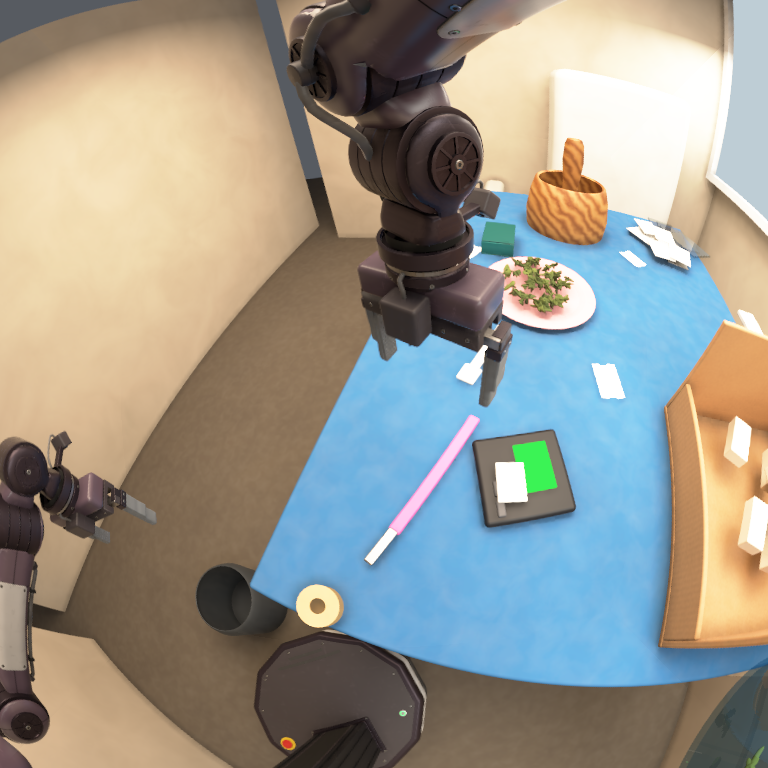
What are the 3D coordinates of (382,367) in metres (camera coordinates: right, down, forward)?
(-0.003, -0.036, 0.728)

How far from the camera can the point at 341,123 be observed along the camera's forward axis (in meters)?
0.133

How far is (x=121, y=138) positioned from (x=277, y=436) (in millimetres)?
1818

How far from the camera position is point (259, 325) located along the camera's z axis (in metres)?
2.115

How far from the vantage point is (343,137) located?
1.942 m

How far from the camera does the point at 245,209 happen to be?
204.7 centimetres

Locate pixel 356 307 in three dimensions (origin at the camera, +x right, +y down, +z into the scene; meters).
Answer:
(-0.172, -0.478, 2.053)

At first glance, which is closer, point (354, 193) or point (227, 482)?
point (227, 482)

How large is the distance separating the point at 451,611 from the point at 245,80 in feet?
9.728

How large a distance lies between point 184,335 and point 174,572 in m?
1.383

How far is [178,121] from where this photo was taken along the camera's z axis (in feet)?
4.182

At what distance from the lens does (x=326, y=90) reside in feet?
0.385

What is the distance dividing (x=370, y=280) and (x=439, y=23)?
0.663ft

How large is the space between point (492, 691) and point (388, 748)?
42.8 centimetres

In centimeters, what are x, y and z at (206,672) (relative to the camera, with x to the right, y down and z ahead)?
(-72.7, 118.2, 87.2)

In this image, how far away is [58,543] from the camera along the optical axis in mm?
1041

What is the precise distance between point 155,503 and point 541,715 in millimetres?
1961

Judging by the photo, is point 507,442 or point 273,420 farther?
point 273,420

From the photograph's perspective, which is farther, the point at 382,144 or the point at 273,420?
the point at 273,420

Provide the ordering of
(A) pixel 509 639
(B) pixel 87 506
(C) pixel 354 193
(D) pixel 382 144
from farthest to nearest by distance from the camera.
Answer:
(C) pixel 354 193 → (A) pixel 509 639 → (B) pixel 87 506 → (D) pixel 382 144

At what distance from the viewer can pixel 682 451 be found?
1.417 ft

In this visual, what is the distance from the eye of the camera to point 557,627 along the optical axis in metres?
0.363

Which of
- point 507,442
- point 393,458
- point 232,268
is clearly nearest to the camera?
point 507,442
